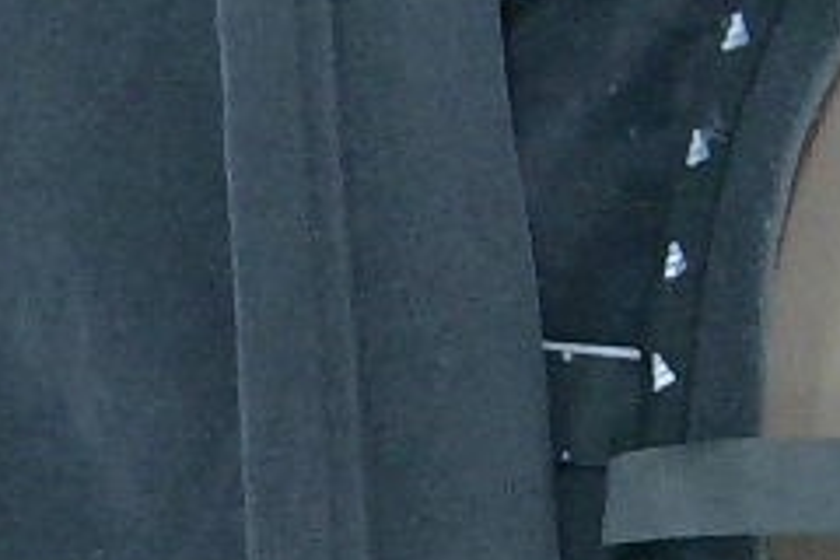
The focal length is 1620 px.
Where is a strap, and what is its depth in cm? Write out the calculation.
Pixel: (715, 488)
Edges: (770, 438), (771, 533)
Size in pixels = √((771 - 770)² + (533 - 438)²) = 95 px
True size ≈ 1.6 cm
Distance from the camera = focal length · true size / size in pixels = 1620 · 1.6 / 95 = 27.3 cm
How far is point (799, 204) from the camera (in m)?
0.27
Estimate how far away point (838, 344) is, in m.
0.27
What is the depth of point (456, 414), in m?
0.29
